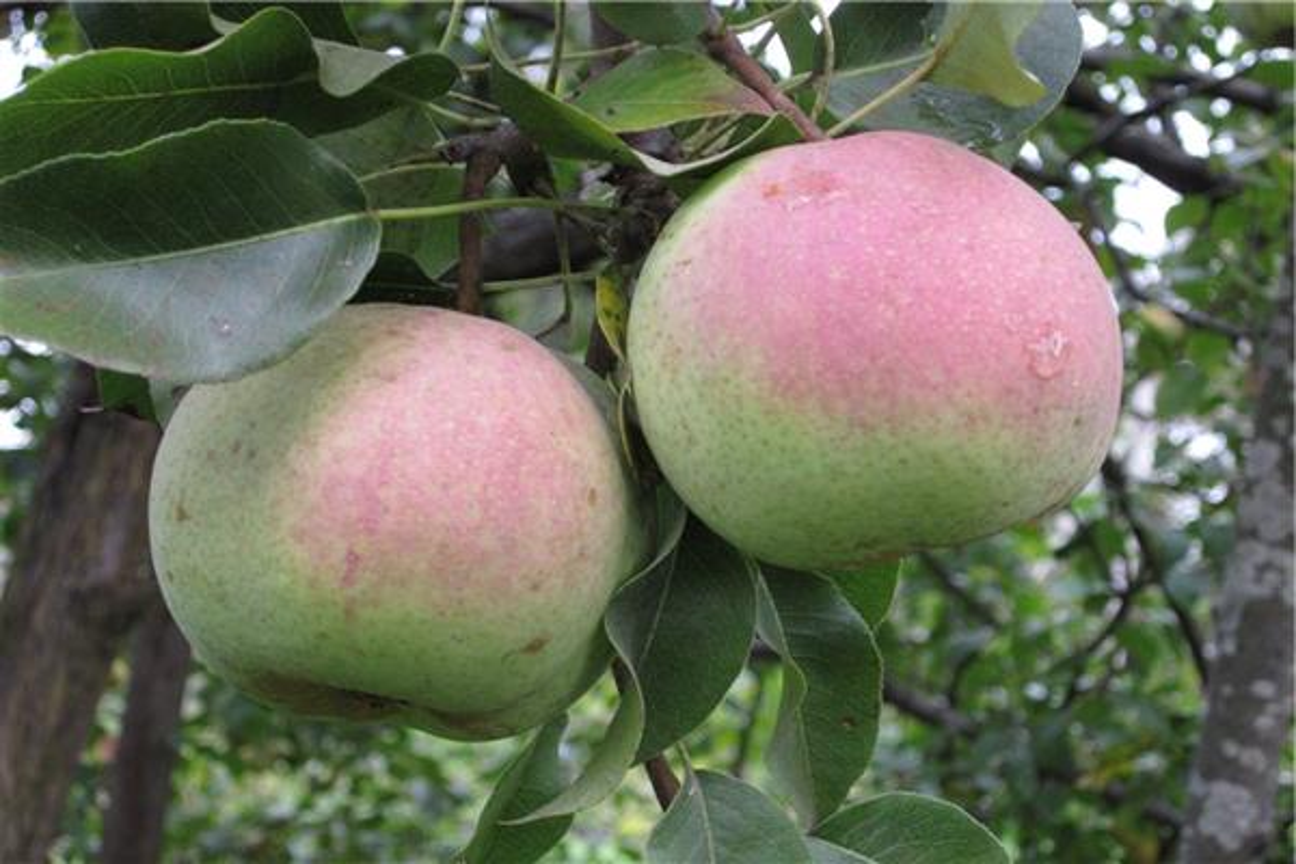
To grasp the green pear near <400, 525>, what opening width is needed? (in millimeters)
It measures about 82 mm.
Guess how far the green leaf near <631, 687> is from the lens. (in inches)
I'd estimate 18.0 in.
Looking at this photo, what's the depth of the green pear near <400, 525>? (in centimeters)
It's roughly 42.3 cm from the lens.
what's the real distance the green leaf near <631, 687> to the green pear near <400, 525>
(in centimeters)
Looks like 5.9 cm.
